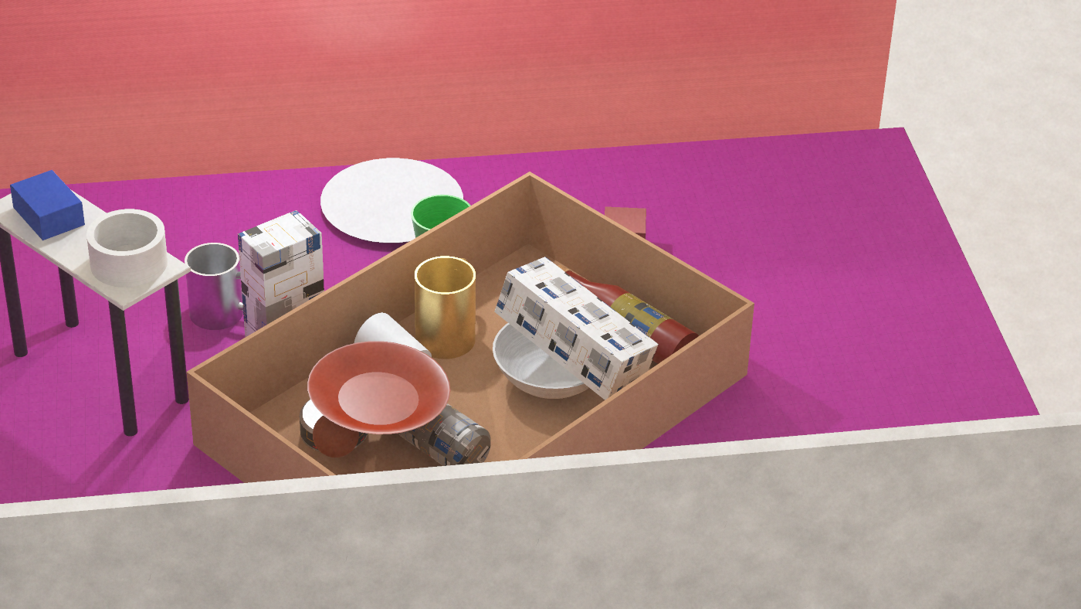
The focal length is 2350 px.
### Using depth, how far is the box at pixel 574,327 from the surface at 259,321?
0.42 m

### Using depth, how far is the surface at 889,313 from the block at pixel 47,205?
1.12 m

### Using depth, how far is the ball at pixel 333,438 from the mug at pixel 214,286?
0.34 m

### Using depth, how far is the surface at 293,369 from the surface at 406,335?
0.15 m

### Using depth, how far is the surface at 679,262 from the surface at 606,355?
0.21 m

